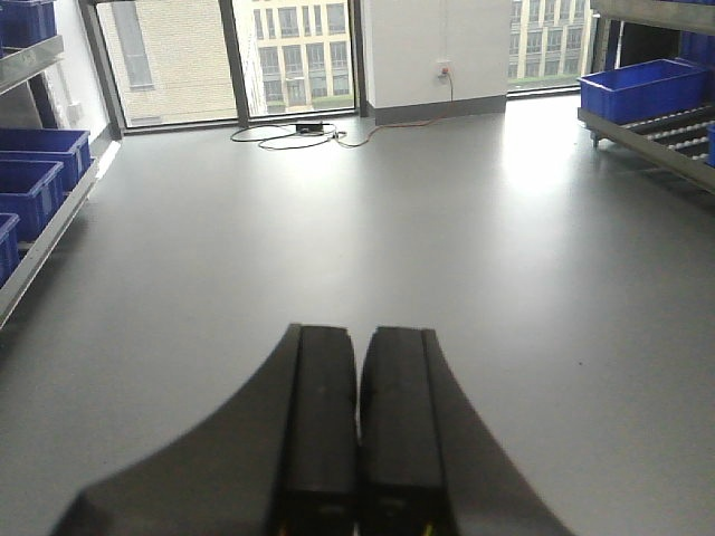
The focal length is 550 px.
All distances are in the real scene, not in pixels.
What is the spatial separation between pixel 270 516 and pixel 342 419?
3.0 cm

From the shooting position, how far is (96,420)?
135.7 cm

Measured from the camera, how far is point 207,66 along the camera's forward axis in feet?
11.925

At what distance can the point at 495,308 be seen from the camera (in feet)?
5.418

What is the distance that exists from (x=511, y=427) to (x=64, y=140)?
2.092m

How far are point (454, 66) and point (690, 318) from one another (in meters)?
2.311

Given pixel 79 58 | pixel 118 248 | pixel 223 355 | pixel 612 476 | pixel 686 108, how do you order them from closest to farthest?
pixel 612 476, pixel 223 355, pixel 118 248, pixel 686 108, pixel 79 58

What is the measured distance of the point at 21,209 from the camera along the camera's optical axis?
174.2 cm

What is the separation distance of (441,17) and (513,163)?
113.4 centimetres

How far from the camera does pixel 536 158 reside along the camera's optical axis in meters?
2.781

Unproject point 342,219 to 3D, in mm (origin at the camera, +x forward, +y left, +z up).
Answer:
(2293, 6, 101)

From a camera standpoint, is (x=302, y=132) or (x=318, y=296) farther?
(x=302, y=132)

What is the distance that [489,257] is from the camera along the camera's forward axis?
1925mm

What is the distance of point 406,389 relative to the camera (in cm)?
10.5

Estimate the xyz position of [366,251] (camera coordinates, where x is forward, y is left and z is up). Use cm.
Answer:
(202.4, -8.5, -3.0)

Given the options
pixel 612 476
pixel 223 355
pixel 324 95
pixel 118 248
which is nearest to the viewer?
pixel 612 476

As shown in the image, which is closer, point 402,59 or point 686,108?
point 686,108

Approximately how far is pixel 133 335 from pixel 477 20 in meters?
2.730

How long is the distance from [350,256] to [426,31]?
6.308 feet

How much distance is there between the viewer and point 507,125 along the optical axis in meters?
3.304

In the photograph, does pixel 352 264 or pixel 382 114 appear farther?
pixel 382 114

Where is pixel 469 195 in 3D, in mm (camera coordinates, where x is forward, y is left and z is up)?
(2415, -551, 209)

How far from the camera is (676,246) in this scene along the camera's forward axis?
1.905 metres
